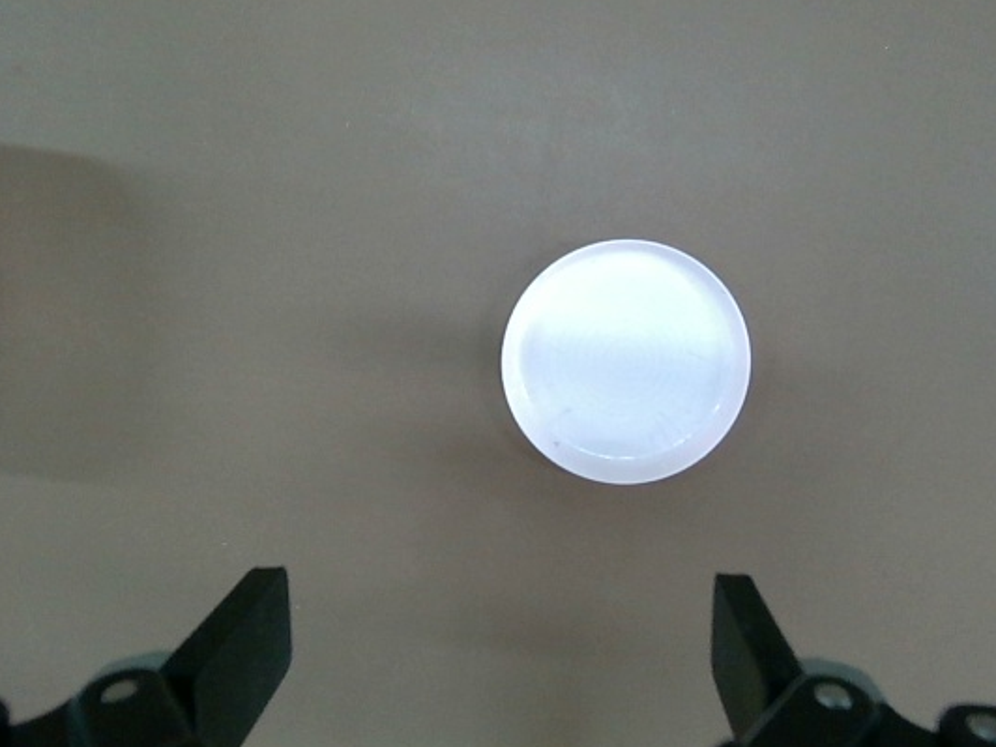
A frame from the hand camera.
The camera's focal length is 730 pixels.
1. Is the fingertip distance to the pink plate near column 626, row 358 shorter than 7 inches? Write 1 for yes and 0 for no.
0
